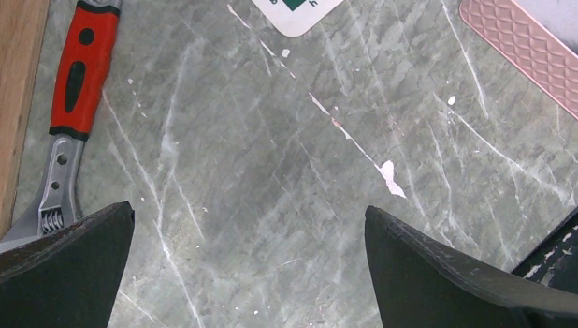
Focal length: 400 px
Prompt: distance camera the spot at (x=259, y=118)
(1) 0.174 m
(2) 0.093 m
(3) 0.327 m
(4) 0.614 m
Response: 3

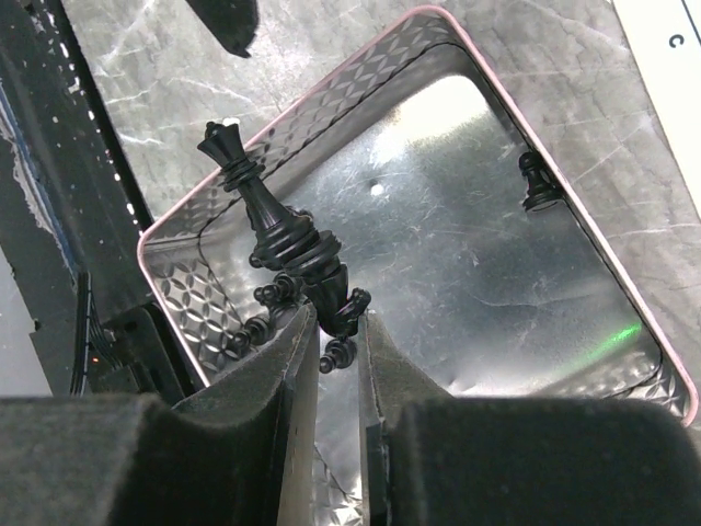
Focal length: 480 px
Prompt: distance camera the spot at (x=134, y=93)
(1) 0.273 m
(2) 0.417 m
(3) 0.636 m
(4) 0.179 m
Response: 1

